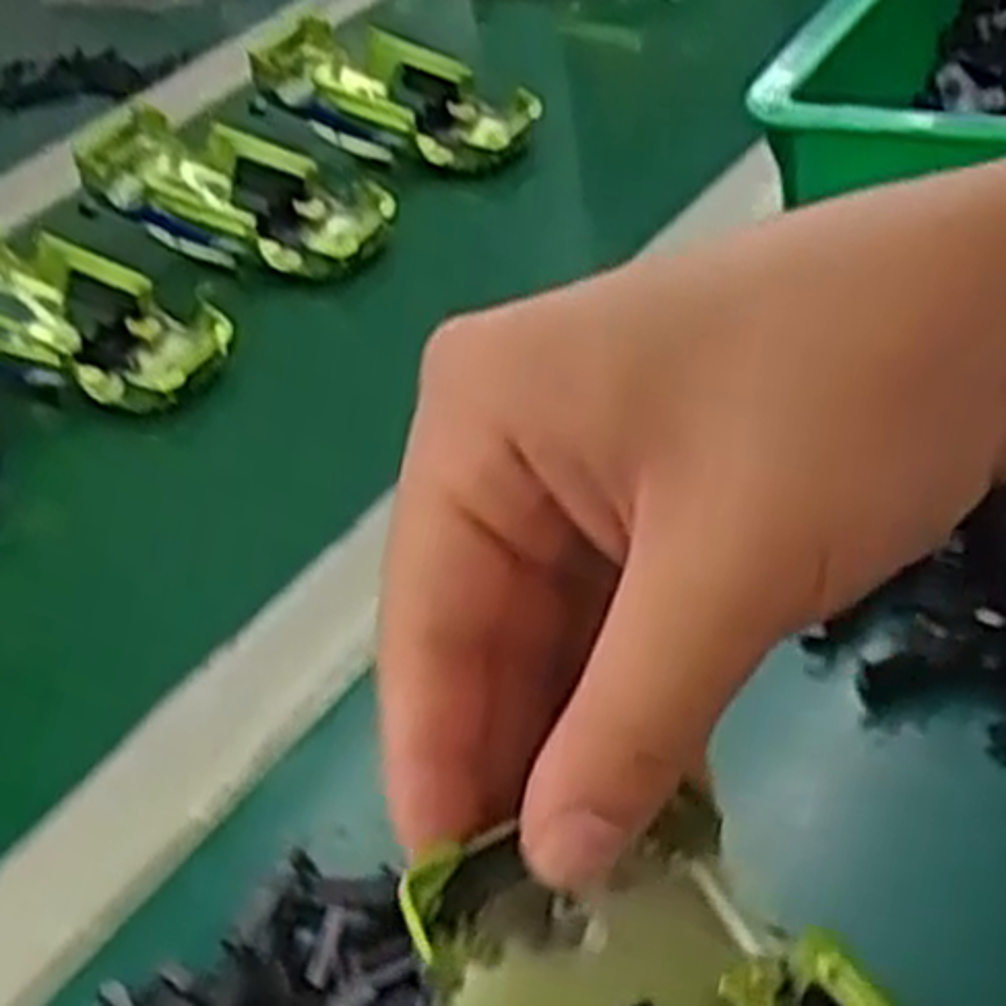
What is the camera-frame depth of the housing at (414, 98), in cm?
73.4
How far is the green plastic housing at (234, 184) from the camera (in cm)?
67.3
